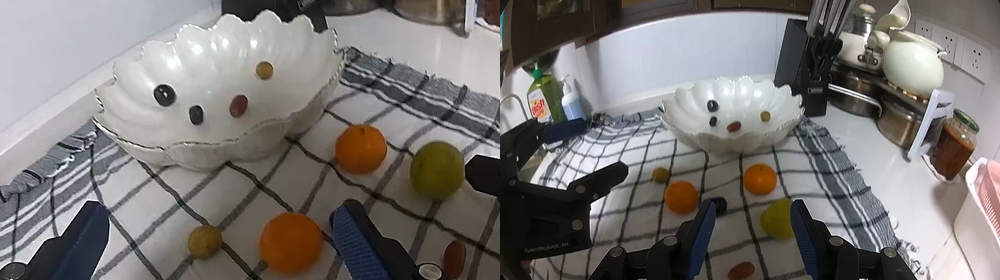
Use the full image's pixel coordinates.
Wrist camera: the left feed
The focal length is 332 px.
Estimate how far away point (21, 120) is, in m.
0.41
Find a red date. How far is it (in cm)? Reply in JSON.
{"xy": [454, 257], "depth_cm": 17.3}
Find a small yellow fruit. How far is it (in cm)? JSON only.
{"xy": [206, 242], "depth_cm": 24.0}
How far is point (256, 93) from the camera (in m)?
0.41
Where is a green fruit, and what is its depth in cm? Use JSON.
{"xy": [436, 169], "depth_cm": 20.9}
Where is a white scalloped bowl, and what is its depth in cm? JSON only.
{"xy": [295, 96], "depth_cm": 37.5}
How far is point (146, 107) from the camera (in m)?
0.42
